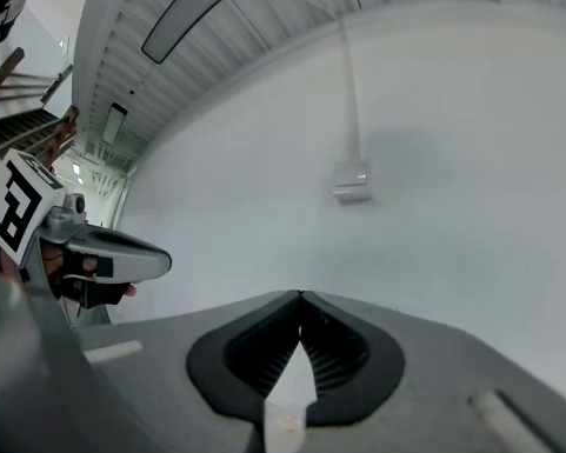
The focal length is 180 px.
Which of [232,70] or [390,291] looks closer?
[390,291]

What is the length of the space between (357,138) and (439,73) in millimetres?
354

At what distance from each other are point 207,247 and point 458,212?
738 mm

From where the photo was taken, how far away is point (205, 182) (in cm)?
77.5

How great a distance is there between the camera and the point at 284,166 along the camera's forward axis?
52.6 cm

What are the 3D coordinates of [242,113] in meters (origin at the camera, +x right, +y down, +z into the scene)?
(-0.210, -0.551, 0.769)

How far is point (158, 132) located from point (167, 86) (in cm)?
98.1

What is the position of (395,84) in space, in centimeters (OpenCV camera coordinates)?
(33.0, -41.8, 36.2)

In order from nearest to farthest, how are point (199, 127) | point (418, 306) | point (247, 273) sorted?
point (418, 306), point (247, 273), point (199, 127)

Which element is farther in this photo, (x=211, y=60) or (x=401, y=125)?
(x=211, y=60)

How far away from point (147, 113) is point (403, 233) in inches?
113.73

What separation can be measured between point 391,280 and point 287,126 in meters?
0.564

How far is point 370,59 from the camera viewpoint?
428mm

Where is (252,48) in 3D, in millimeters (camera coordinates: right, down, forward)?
(-275, -1329, 960)

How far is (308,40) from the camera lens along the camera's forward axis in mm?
680

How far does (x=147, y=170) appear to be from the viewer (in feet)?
5.513

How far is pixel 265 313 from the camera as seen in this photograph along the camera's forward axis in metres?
0.080

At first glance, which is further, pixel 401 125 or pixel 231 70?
pixel 231 70

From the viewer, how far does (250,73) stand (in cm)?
91.3

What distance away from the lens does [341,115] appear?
0.448 metres

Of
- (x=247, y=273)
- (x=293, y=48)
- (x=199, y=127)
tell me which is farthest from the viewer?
(x=199, y=127)

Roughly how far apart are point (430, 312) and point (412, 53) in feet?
2.540

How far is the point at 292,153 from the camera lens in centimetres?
52.0
